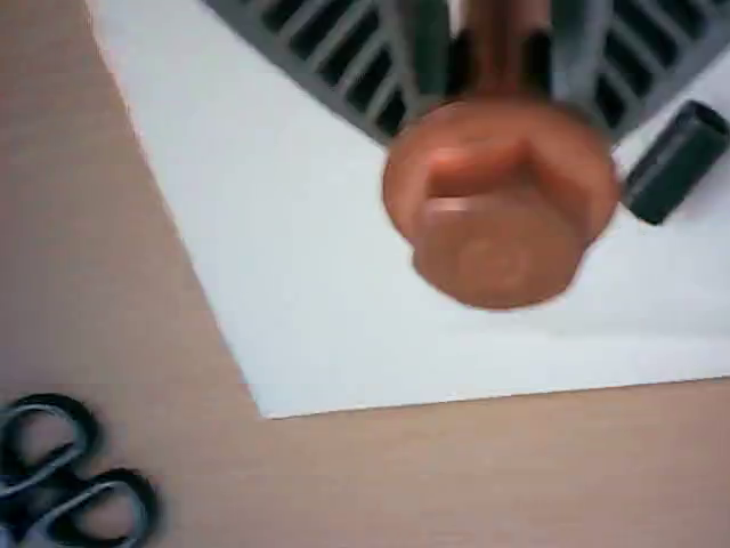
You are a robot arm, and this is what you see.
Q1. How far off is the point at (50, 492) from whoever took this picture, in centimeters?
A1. ~24.4 cm

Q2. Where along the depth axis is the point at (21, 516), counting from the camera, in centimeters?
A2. ~23.7 cm

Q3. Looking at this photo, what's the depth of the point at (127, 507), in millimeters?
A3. ~254 mm

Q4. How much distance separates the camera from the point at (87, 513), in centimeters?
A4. ~24.8 cm

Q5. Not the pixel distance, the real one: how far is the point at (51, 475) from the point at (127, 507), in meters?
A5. ~0.038 m

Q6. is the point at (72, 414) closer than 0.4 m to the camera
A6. Yes

